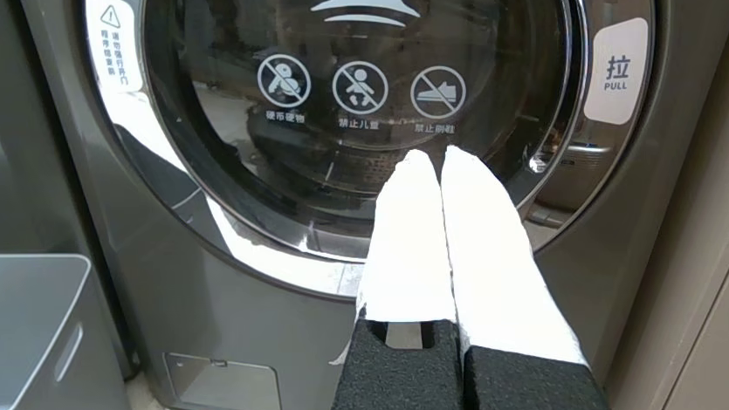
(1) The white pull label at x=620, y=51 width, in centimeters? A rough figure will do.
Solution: 5 centimeters
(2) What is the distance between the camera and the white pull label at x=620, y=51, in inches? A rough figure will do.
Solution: 20 inches
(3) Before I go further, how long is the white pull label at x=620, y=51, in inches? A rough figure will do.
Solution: 4 inches
